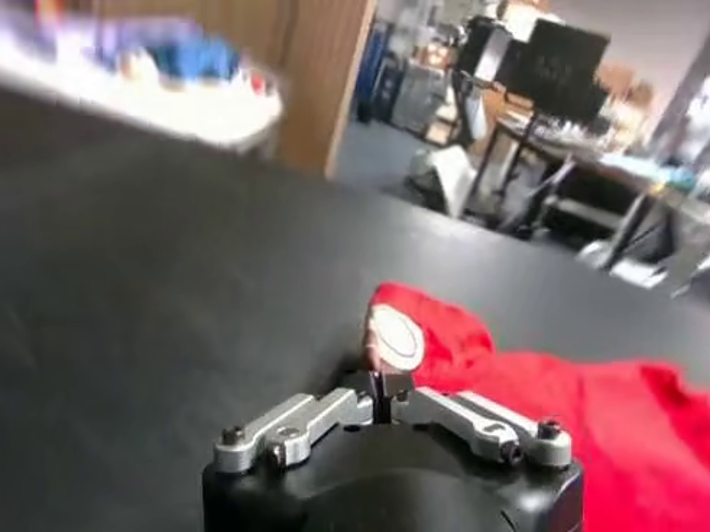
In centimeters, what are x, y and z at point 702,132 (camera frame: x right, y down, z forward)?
(178.7, -68.8, 241.2)

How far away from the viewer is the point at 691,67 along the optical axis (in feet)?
19.014

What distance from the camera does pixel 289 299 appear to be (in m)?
0.321

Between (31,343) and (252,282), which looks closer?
(31,343)

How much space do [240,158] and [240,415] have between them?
393 millimetres

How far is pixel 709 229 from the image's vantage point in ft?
4.594

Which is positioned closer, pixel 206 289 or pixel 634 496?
pixel 634 496

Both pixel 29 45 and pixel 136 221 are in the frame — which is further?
pixel 29 45

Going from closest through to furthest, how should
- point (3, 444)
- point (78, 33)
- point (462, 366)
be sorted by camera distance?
point (3, 444), point (462, 366), point (78, 33)

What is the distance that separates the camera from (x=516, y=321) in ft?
1.311

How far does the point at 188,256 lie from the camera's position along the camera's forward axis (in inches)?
12.97

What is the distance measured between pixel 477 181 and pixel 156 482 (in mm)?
3318

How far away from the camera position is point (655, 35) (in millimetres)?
5841

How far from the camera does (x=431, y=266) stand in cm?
44.5

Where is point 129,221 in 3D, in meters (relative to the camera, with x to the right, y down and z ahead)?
(-0.165, -0.032, 0.346)

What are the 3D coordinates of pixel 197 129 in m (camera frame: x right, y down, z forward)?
(-0.211, -0.182, 0.635)

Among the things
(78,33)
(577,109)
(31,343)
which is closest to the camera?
(31,343)

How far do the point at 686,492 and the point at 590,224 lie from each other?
155.89 inches

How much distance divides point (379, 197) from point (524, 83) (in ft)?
5.983

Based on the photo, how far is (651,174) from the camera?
5.841 ft

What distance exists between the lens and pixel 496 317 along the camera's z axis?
1.297 ft

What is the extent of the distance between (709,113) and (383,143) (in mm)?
3054

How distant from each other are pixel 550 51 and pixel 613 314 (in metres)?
1.892
